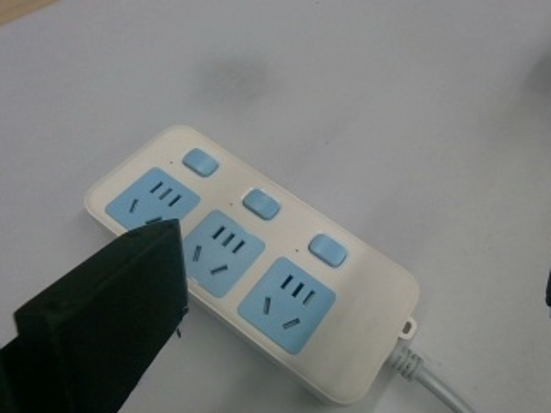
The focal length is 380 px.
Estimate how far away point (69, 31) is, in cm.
27.7
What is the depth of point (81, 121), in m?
0.241
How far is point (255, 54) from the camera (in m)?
0.290
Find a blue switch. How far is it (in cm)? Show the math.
Pixel: (326, 246)
Edge pixels: (314, 240), (342, 260)
Size in pixels = sqrt((342 - 314)^2 + (260 - 240)^2) = 34 px
Real size: about 1.7 cm
Depth = focal length * real size / size in pixels = 380 * 1.7 / 34 = 19.0 cm
